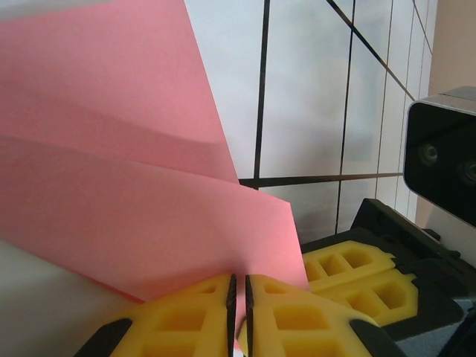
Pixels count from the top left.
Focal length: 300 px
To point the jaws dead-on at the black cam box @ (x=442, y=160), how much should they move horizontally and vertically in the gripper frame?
Right by 3.0in, then up by 1.2in.
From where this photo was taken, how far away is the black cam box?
About 4.3in.
